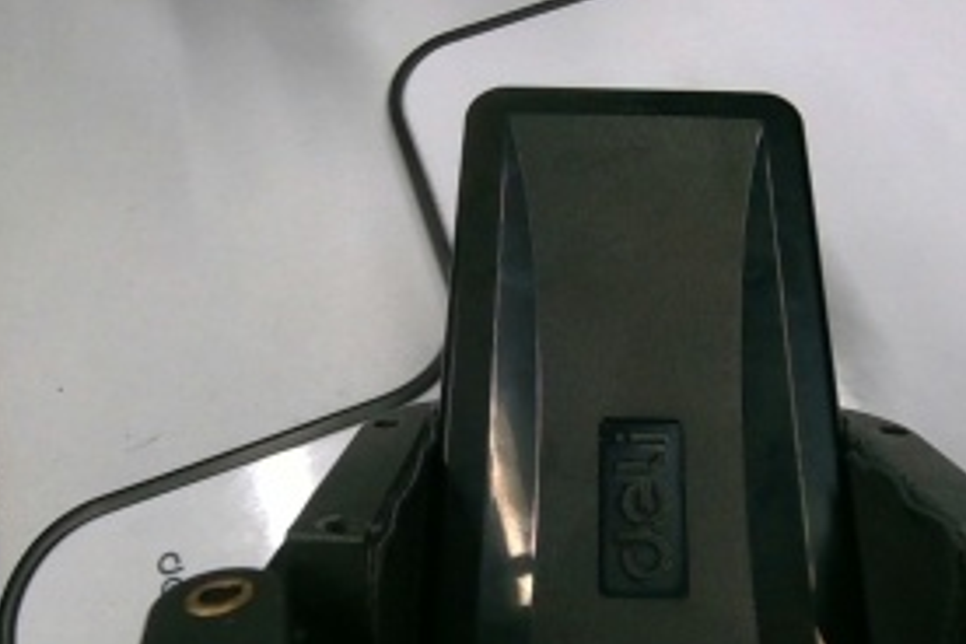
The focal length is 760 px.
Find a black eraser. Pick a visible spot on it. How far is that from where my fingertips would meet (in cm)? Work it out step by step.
Where the fingertips would meet: at (611, 446), depth ≈ 11.2 cm
Black eraser: at (628, 491), depth ≈ 7.6 cm
Forward = object depth - fingertip depth = 7.6 - 11.2 = -3.6 cm
Right of the fingertips ≈ -0.1 cm
Down from the fingertips ≈ 0.2 cm
Straight-line distance = √(forward² + right² + down²) = √((-3.6)² + (-0.1)² + 0.2²) = 3.6 cm
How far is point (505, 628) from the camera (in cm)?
7.2
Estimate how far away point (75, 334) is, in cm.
15.7
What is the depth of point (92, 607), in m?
0.131
